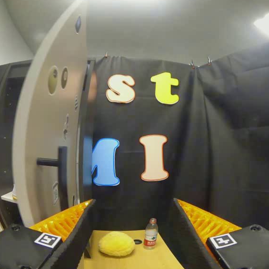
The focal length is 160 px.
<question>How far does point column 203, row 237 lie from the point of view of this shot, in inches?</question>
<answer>2.9 in</answer>
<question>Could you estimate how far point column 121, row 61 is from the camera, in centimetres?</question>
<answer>103.4 cm</answer>
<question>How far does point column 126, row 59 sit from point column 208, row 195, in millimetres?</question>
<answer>1233 mm</answer>
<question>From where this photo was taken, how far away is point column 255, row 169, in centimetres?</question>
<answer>67.5 cm</answer>
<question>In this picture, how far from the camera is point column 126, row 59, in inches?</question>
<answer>41.0 in</answer>
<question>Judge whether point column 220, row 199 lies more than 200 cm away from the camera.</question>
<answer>no</answer>
